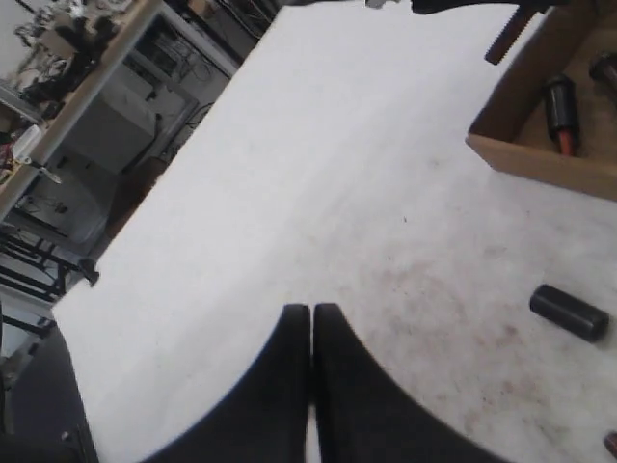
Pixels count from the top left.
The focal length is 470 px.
camera to the loose sleeve at (569, 312) distance pls
Answer in metres. Round it. The loose sleeve at (569, 312) sits about 0.24 m away.
quick q: the surface at (96, 405) under 0.3 m from the cam? True or false? false
Is it more than 0.2 m from the camera to the surface at (520, 300)? True or false? true
